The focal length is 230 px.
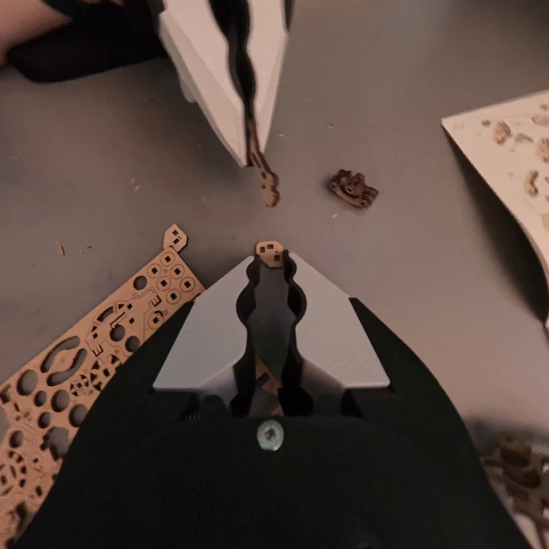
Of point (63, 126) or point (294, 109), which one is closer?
point (294, 109)

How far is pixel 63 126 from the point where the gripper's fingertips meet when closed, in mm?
228

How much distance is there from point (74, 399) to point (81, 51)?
0.940 feet

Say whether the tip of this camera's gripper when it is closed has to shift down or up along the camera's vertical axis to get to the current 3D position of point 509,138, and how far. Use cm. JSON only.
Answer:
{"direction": "up", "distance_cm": 7.8}

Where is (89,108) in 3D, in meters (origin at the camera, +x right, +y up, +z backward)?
(-0.167, 0.150, -0.208)

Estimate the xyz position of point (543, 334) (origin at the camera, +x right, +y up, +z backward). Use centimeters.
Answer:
(15.4, -3.4, -13.2)

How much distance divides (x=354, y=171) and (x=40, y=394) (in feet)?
0.858

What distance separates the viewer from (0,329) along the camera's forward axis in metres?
0.165

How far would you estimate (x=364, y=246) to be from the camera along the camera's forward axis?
0.506ft

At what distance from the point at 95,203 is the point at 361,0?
28.8 cm

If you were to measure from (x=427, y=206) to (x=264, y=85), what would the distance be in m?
0.125

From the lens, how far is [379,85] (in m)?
0.182

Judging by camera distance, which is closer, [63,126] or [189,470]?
[189,470]

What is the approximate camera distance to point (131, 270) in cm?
16.7

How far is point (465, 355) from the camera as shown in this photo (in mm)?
133

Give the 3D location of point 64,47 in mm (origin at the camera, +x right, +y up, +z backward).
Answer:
(-186, 201, -204)

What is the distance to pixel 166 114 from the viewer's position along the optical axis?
0.647ft

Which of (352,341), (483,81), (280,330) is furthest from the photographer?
(483,81)

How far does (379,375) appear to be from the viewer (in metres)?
0.066

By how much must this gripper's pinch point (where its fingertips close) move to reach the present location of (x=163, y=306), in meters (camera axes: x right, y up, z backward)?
(-0.072, -0.035, 0.000)

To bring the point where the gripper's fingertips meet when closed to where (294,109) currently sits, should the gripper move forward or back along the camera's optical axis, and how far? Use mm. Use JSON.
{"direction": "forward", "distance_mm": 32}

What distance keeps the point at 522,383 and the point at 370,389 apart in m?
0.131

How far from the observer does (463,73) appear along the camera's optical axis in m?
0.176

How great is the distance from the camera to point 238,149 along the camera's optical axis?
12.3cm

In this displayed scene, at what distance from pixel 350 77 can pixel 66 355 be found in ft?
0.966

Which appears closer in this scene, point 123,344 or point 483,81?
point 123,344

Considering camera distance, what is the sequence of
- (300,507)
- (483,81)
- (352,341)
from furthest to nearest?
(483,81) → (352,341) → (300,507)
